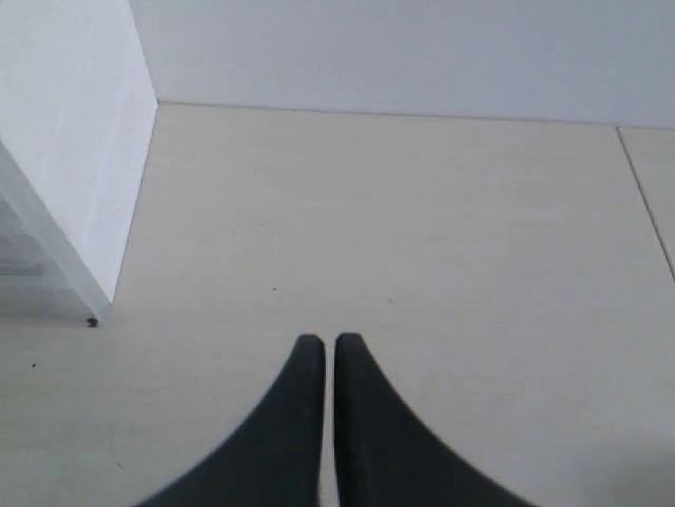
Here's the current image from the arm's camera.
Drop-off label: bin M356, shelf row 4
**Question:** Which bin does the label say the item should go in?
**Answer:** Bin M356

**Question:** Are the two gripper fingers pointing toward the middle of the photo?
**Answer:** Yes, both fingers point up from the bottom edge toward the middle.

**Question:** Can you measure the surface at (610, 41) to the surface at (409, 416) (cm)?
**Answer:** 51.3 cm.

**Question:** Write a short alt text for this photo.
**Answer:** A gripper's two fingers reach over a bare, pale surface with a white upright panel at the left.

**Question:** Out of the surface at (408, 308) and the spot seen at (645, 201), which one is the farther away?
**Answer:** The spot seen at (645, 201).

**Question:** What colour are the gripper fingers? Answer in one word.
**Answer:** Black

